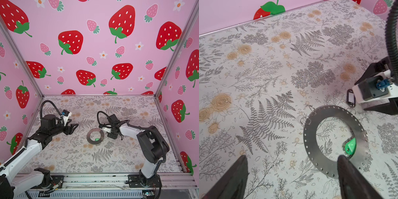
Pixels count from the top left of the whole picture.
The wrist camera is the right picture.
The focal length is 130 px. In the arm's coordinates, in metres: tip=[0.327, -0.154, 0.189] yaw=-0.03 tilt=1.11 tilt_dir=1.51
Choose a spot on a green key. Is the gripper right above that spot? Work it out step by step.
Green key: at (349, 146)
Going straight down, the gripper lands at: (284, 181)
Gap right in the picture ≈ 0.134 m
Gap up in the picture ≈ 0.055 m
Picture right, in the arm's axes = (cos(yaw), sin(yaw)) = (cos(-0.03), sin(-0.03)) = (1.000, -0.030)
Picture up, in the arm's axes = (-sin(yaw), cos(yaw)) = (0.030, 1.000)
Move = gap right × picture right + gap up × picture up = 0.134 × (1.000, -0.030) + 0.055 × (0.030, 1.000) = (0.136, 0.051) m
Goal = tip + move = (0.327, -0.154) + (0.136, 0.051) = (0.463, -0.103) m
Length of the move = √(0.136² + 0.051²) = 0.145 m
Lined up (within 0.02 m)? 0.145 ≥ 0.02, so no
